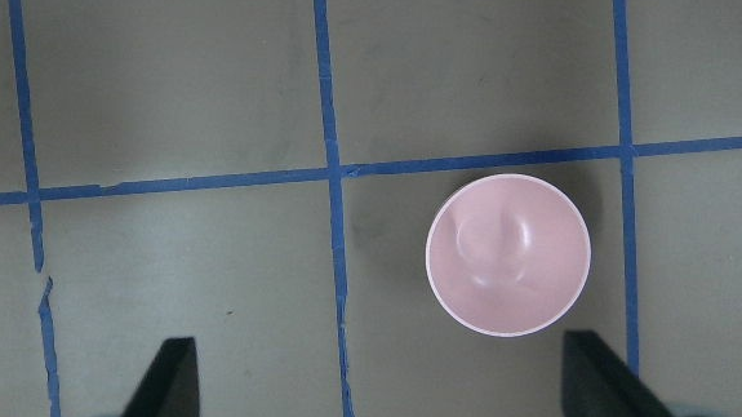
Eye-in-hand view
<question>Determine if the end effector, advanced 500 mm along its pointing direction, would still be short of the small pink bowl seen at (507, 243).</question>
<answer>no</answer>
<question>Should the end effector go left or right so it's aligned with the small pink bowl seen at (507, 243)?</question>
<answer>For the small pink bowl seen at (507, 243), it's right.</answer>
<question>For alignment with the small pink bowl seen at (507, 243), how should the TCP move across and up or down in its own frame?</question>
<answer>The alignment correction needed for the small pink bowl seen at (507, 243) in the gripper's own frame is 127 mm right and 65 mm down.</answer>
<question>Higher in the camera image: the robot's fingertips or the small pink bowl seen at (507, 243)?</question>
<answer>In the camera image, the small pink bowl seen at (507, 243) appears higher than the robot's fingertips.</answer>
